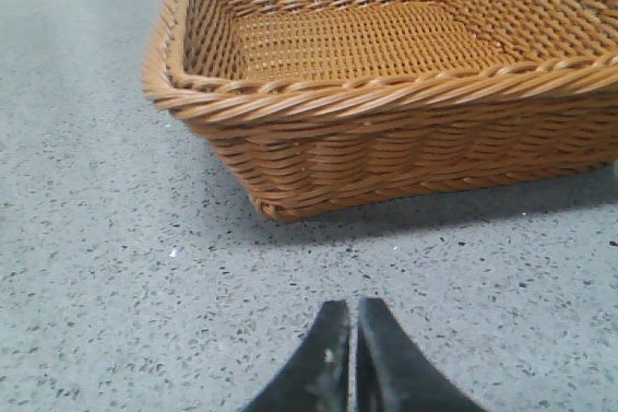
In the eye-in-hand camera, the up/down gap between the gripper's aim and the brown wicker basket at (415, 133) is 31 millimeters up.
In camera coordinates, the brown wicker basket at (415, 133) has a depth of 189 millimeters.
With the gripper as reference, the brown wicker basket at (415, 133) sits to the right.
